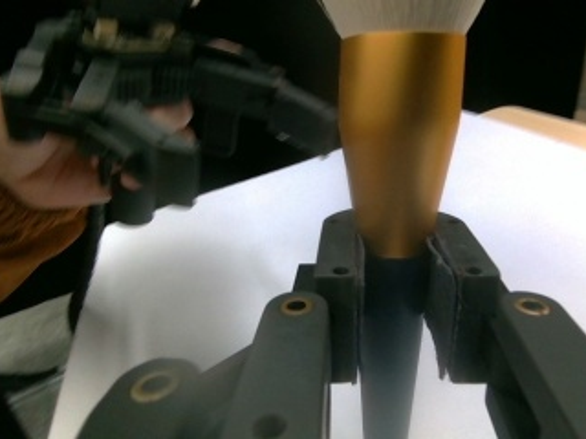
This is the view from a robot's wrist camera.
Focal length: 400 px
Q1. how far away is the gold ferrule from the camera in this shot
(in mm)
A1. 72 mm

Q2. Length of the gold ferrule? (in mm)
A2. 46 mm

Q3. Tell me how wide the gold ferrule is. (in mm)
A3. 23 mm

